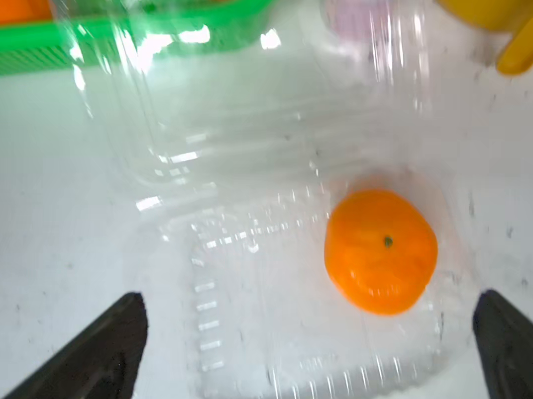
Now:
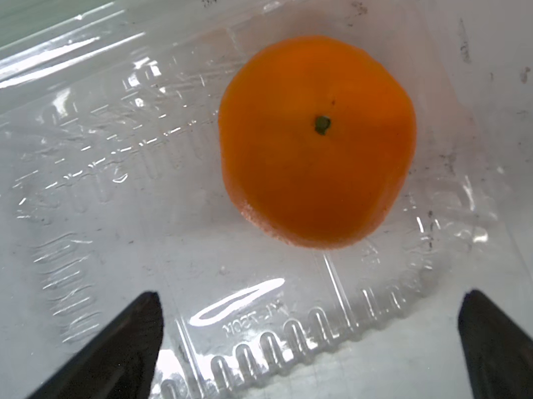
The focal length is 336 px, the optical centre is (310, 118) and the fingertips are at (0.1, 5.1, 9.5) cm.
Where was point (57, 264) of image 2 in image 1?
[204, 296]
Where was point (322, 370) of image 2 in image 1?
out of view
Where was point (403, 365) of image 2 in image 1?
out of view
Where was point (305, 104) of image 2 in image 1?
[379, 228]
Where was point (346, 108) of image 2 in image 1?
[401, 235]
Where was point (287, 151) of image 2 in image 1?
[368, 253]
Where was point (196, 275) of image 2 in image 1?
[286, 323]
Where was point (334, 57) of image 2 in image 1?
[398, 207]
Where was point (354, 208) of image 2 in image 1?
[400, 292]
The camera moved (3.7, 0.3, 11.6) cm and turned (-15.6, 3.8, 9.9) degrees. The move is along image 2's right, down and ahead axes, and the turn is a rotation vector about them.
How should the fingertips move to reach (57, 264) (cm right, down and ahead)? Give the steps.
In image 1: (204, 296)
Lens distortion: small
With the camera's turn undone = (204, 296) rotated by (15.6, -3.8, -9.9) degrees = (214, 209)
Parallax in x = 214 - 57 = 157 px
Pixels from centre = 214 - 310 = -96 px
Depth = (focal length × move right - pixels from centre × move ahead) / parallax = (336 × 3.7 - (-96) × 11.6) / 157 = (1243.2 - (-1113.6)) / 157 = 2356.8 / 157 = 15.0 cm
Right of the camera ≈ -11.4 cm
Down from the camera ≈ 6.1 cm
Offset = (right, down, depth) - fingertips = (-11.4, 6.1, 15.0) - (0.1, 5.1, 9.5) = (-11.5, 1.0, 5.5) cm
If I closed now, would that point be between the fingertips? no
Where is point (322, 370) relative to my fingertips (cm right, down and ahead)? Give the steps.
In image 1: out of view, so can't triangulate
Depth by eye ≈ 15.5 cm
Right of the camera ≈ 0.5 cm
Down from the camera ≈ 10.9 cm
Offset = (right, down, depth) - fingertips = (0.5, 10.9, 15.5) - (0.1, 5.1, 9.5) = (0.4, 5.8, 6.0) cm
If I closed now, would that point be between the fingertips? no
